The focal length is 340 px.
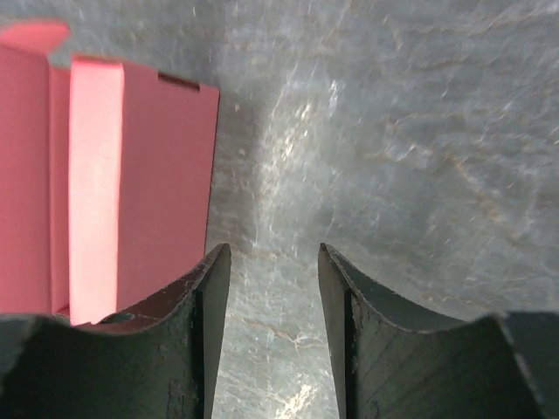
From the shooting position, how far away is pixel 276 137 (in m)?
0.20

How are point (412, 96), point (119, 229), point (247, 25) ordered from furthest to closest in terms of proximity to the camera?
point (247, 25) → point (412, 96) → point (119, 229)

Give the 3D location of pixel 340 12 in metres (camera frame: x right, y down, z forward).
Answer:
(0.032, -0.101, 0.173)

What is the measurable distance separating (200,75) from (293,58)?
2.35 inches

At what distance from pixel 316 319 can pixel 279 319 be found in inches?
0.95

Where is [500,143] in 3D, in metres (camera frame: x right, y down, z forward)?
(0.104, -0.031, 0.157)

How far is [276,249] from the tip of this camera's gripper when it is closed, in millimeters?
58

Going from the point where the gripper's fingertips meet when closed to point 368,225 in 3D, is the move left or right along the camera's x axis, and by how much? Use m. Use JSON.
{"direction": "right", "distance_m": 0.051}

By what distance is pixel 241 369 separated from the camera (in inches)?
9.09

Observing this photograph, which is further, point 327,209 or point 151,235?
point 327,209

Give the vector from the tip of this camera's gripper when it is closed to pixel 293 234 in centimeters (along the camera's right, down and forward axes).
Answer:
(1.2, -0.4, 5.2)

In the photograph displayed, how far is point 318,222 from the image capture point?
0.20 metres

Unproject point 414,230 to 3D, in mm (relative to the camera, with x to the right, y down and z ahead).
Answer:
(71, 10, 177)

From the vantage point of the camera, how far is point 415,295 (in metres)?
0.18

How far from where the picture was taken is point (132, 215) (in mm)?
152

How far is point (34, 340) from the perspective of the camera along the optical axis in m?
0.03

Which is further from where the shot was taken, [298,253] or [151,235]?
[298,253]

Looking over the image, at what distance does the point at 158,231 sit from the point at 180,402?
11.0 cm

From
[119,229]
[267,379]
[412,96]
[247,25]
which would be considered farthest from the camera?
[267,379]

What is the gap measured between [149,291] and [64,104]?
0.315ft

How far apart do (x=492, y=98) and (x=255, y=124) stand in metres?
0.12

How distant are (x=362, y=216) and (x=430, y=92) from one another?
70 millimetres

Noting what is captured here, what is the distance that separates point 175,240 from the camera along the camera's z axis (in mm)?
189

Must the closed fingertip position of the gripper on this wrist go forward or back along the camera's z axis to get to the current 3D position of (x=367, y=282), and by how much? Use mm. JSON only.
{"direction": "back", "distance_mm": 50}

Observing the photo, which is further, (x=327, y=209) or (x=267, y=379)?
(x=267, y=379)

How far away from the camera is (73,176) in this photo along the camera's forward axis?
0.14m

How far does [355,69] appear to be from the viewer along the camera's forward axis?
17.4cm
